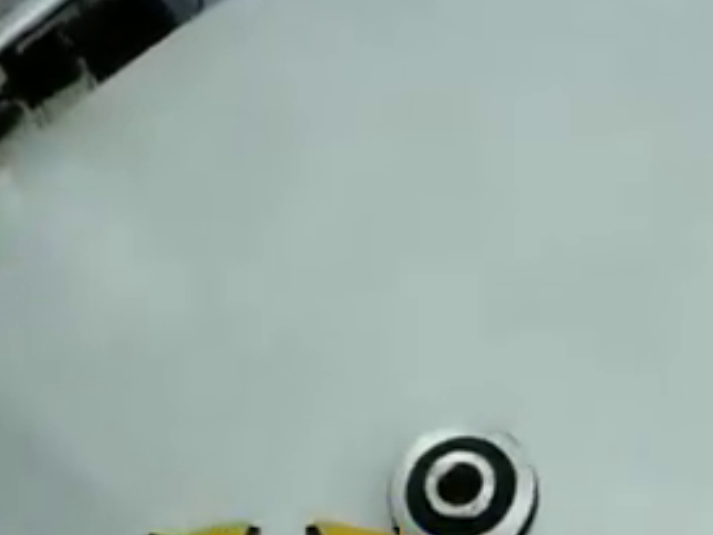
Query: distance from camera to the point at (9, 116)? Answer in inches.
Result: 123.2 in.
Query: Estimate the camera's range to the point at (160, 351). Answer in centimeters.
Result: 23.5 cm.
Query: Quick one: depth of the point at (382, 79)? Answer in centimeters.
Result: 34.6 cm.
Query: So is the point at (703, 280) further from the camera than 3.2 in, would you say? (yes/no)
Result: Yes.
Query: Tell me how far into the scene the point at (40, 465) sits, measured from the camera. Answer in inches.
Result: 8.1 in.
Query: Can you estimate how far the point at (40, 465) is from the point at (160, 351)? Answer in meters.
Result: 0.079 m.
